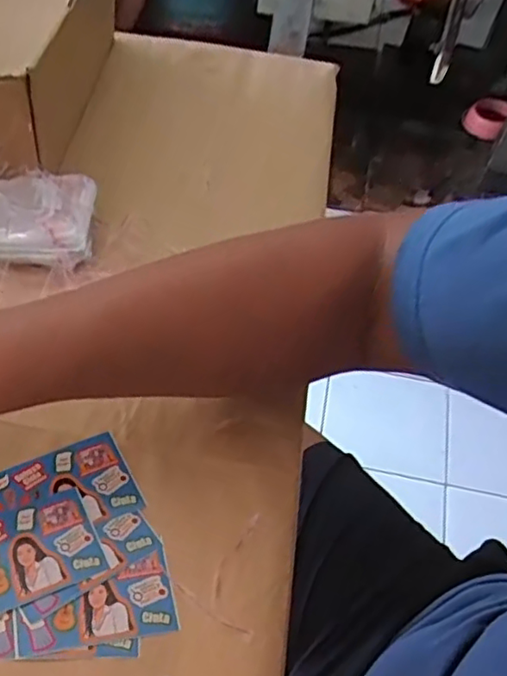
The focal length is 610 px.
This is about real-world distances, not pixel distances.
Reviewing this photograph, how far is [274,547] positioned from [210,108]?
53.4cm

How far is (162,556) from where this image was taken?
33.5 centimetres

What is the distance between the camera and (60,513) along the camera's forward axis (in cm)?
34.3

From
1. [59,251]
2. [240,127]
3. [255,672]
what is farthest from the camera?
[240,127]

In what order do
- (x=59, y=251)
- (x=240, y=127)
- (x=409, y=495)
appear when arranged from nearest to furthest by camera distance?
(x=59, y=251), (x=240, y=127), (x=409, y=495)

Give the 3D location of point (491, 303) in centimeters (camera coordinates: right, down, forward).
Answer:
(10.3, -1.0, 30.2)

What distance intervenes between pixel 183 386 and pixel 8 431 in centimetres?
12.0

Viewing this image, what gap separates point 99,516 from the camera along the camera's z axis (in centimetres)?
34.7

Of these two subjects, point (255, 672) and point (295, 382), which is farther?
point (295, 382)

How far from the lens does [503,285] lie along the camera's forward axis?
0.299 metres

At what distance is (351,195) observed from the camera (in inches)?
84.90

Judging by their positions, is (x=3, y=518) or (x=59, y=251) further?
(x=59, y=251)

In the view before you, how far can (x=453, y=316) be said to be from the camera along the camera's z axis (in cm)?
31.3

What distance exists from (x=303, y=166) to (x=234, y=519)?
513mm

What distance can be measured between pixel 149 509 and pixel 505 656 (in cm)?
22.0

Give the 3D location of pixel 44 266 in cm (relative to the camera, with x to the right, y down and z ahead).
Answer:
(-16.2, -5.1, 47.4)

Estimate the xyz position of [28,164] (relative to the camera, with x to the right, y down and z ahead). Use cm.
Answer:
(-18.4, -13.3, 51.4)

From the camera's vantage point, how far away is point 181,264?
1.138 feet

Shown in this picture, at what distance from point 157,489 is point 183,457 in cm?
2.9

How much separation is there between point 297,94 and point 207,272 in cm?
44.5

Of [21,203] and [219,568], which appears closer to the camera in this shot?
[219,568]

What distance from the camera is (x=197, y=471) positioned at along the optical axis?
1.244ft

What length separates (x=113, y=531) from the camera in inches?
13.45
